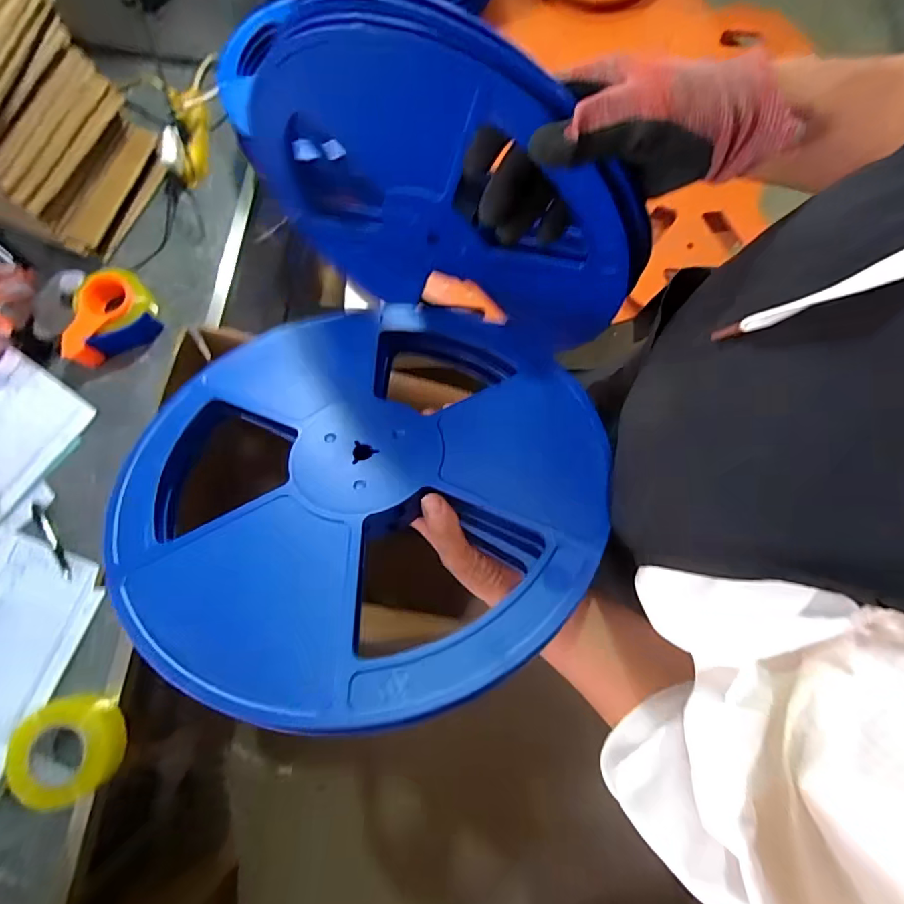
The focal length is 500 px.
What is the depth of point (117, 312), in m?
0.829
